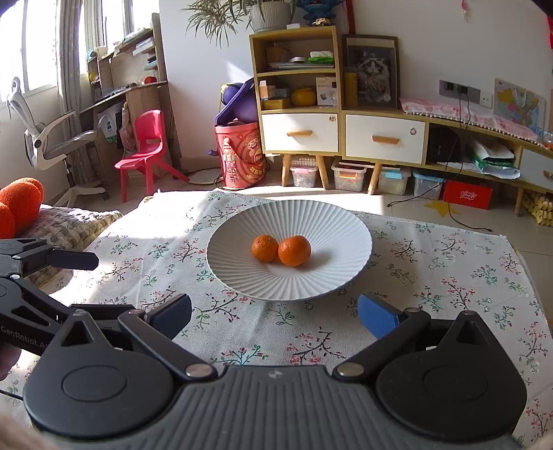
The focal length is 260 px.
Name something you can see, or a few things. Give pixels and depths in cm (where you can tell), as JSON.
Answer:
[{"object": "orange plush toy", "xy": [19, 204]}, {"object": "knitted cushion", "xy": [69, 224], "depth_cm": 41.4}, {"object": "white ribbed plate", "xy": [331, 221], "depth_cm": 36.7}, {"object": "red chair", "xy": [147, 152]}]

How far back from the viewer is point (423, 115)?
901 millimetres

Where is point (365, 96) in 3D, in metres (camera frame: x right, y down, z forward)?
(0.461, -0.701, 1.104)

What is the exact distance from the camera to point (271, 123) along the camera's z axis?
1.126 m

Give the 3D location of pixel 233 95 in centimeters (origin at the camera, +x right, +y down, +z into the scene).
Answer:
(-20.7, -70.6, 115.2)

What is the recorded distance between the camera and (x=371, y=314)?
0.376 ft

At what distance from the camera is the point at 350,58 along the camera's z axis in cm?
101.7

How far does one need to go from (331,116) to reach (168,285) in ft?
3.251

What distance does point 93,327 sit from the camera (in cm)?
6.5

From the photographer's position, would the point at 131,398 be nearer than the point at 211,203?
Yes

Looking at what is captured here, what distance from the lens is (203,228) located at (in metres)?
0.439

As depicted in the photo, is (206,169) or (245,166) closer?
(245,166)

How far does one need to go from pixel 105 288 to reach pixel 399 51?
57.45 inches

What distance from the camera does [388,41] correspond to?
900 millimetres

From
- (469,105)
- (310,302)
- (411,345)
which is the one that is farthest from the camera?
(469,105)

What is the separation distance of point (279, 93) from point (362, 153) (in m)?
0.498

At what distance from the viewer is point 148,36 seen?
4.121ft

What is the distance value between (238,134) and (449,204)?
43.57 inches
